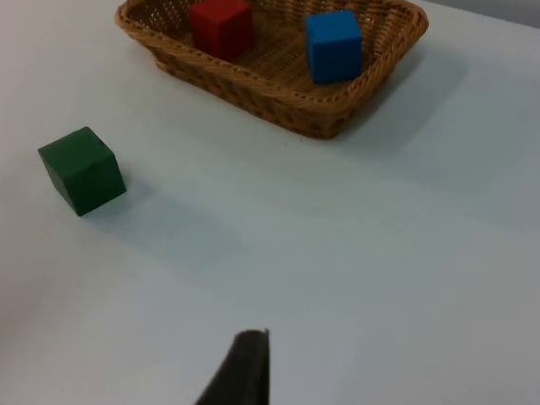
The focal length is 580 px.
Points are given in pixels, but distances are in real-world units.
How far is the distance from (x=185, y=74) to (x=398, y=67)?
23.3 cm

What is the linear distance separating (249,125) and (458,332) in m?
0.29

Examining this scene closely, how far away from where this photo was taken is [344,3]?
0.65 meters

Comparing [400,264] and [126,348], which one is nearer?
[126,348]

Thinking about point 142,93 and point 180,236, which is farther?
point 142,93

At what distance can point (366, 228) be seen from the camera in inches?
19.60

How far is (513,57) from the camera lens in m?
0.65

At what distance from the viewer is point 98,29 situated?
28.53 inches

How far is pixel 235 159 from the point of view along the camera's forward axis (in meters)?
0.56

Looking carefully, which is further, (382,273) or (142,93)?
(142,93)

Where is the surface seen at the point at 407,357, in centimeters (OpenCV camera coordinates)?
(9.9, 11.1, 41.7)

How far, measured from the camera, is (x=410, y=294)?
45.2cm

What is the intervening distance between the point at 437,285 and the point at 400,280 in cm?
2.8

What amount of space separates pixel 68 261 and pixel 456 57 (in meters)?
0.46

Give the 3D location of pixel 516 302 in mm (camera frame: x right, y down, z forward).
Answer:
(187, 76, 444)

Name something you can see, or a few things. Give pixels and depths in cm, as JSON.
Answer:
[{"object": "basket", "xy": [283, 101], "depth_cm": 53.2}, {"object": "green cube", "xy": [83, 170], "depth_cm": 49.5}]

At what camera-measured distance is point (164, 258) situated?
1.594 ft

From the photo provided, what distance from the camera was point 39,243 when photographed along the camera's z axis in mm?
502
